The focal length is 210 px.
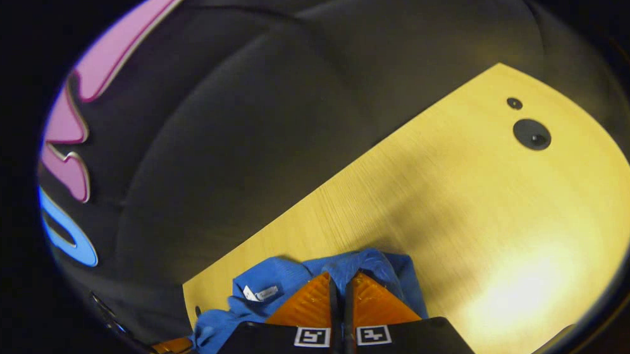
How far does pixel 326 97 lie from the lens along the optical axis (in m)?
0.204

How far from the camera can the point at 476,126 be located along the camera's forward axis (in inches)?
7.56

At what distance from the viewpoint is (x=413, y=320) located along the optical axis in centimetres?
6.4

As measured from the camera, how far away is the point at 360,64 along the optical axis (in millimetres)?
181

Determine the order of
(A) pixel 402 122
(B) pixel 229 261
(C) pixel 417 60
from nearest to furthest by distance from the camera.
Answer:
1. (C) pixel 417 60
2. (A) pixel 402 122
3. (B) pixel 229 261

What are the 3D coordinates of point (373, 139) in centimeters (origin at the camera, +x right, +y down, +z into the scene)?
(8.3, -6.2, 27.7)

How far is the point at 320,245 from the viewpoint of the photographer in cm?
24.7

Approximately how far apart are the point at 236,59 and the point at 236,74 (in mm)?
17

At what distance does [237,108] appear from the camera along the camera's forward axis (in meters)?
0.179

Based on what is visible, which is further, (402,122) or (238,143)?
(402,122)

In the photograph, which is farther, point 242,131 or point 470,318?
point 242,131

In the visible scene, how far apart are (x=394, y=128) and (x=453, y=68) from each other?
0.150 meters

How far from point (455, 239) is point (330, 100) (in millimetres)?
211

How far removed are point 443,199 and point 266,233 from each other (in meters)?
0.268

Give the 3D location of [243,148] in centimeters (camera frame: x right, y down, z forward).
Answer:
(-8.2, -3.8, 22.0)

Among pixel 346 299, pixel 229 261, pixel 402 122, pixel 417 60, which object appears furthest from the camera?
pixel 229 261

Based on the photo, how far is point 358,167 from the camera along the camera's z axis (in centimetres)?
27.3

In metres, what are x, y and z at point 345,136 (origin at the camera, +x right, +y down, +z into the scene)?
(0.039, -0.060, 0.260)

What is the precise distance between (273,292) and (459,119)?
0.373 m

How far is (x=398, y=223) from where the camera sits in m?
0.201

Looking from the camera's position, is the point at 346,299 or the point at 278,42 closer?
the point at 346,299

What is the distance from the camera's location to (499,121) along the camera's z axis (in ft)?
0.562

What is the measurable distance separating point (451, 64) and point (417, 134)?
0.142 m
